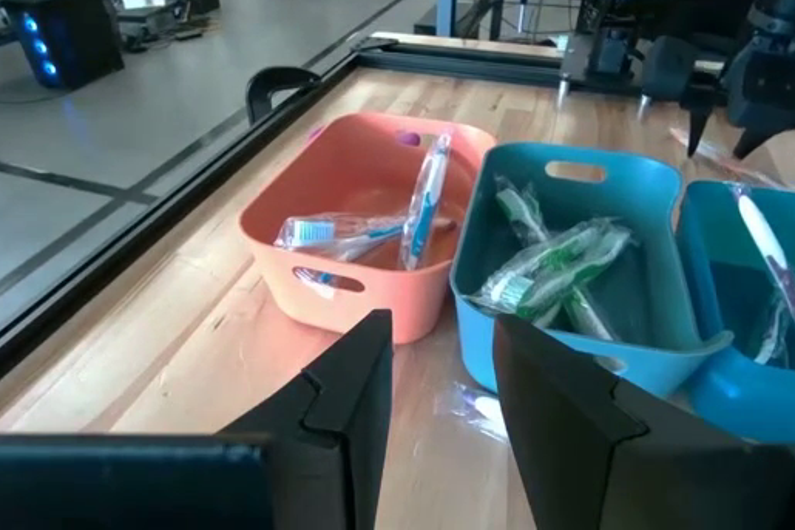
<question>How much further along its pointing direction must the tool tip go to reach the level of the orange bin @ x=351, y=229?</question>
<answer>236 mm</answer>
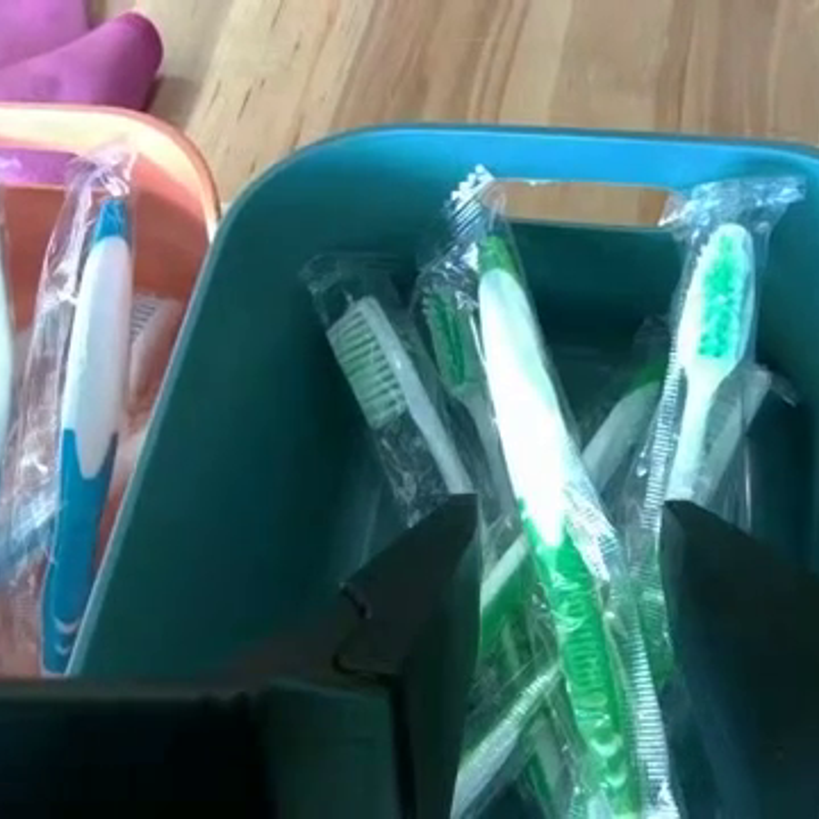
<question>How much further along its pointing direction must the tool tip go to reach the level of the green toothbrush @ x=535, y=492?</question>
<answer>36 mm</answer>
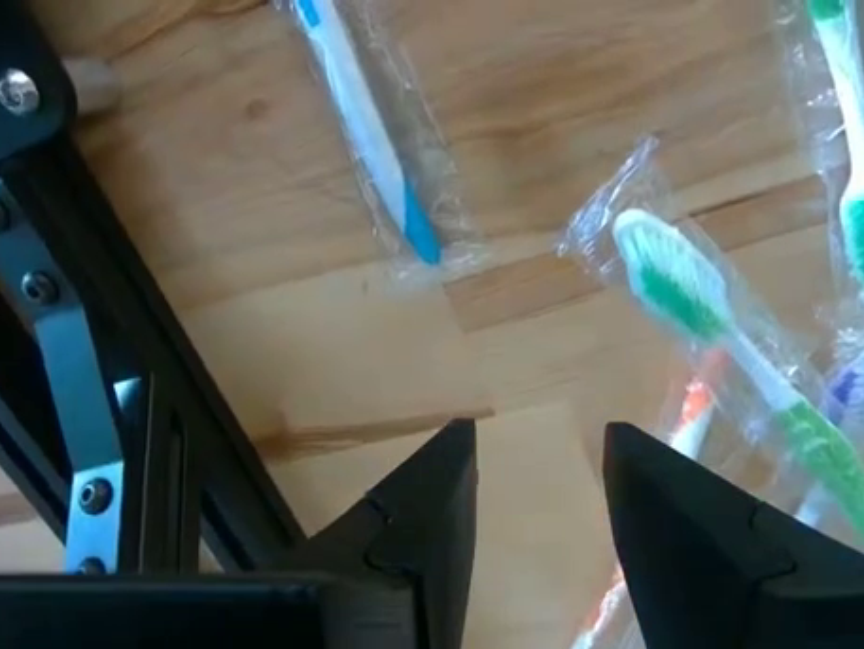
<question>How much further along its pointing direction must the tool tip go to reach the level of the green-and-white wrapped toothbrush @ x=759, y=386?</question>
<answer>45 mm</answer>
